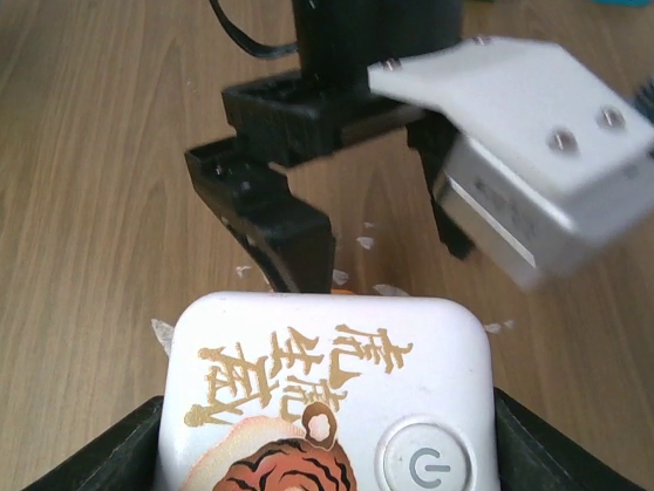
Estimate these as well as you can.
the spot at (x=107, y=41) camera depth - 13.0 inches
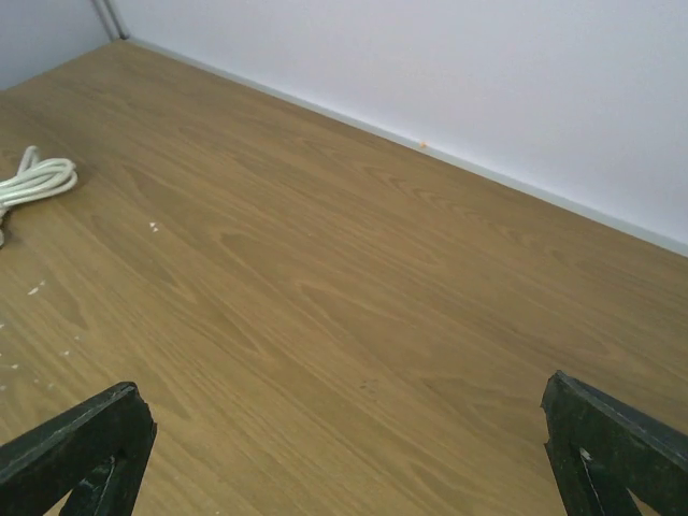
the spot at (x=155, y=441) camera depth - 12.0 inches
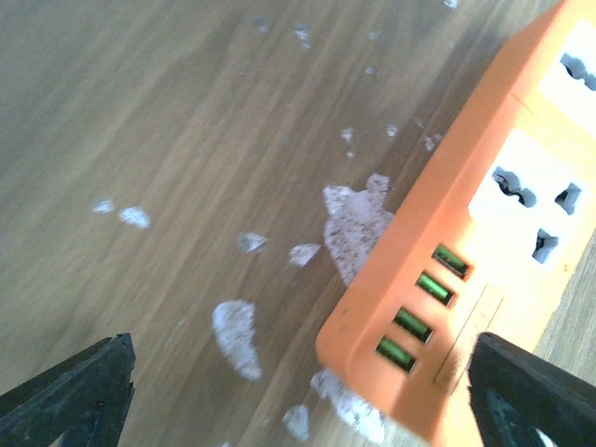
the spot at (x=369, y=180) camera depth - 5.4 inches
